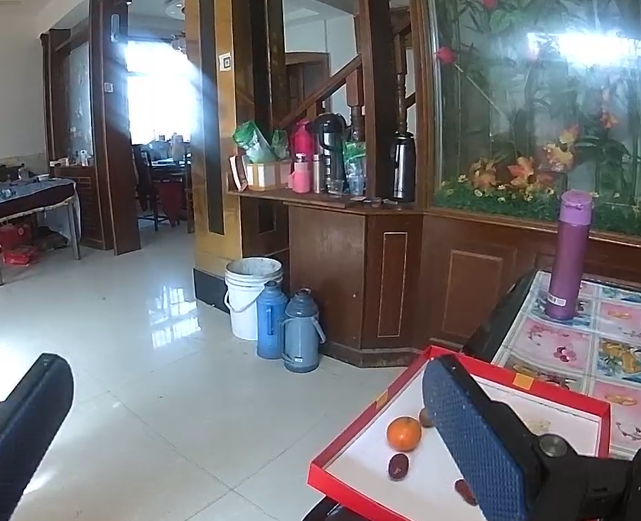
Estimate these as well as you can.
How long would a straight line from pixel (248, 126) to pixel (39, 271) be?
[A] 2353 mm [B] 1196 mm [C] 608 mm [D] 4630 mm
[A] 2353 mm
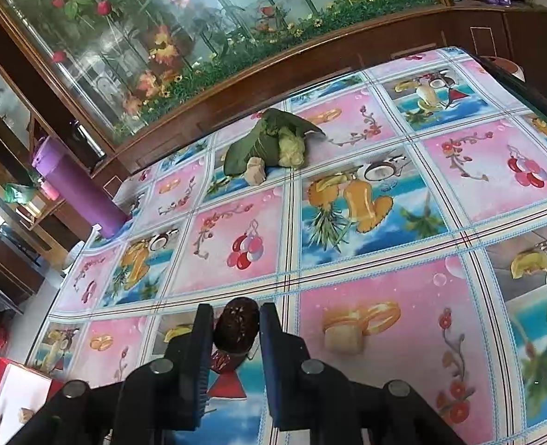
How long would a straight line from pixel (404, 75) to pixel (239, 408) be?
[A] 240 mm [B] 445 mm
[B] 445 mm
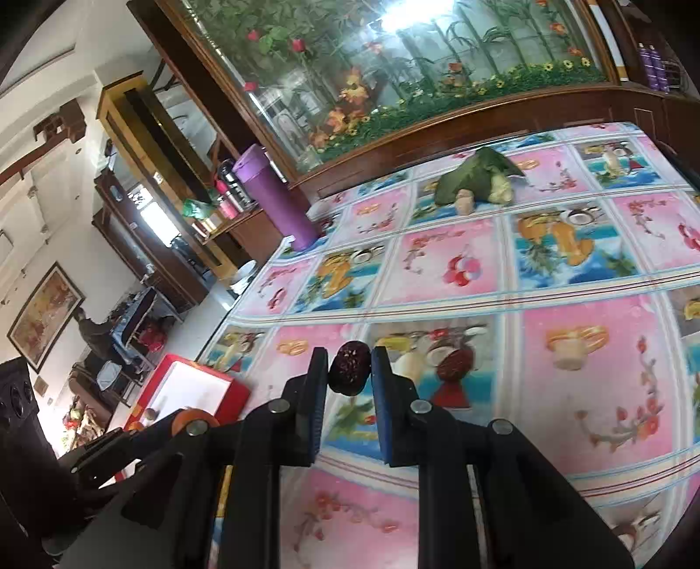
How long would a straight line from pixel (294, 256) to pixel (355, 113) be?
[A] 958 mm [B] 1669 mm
[A] 958 mm
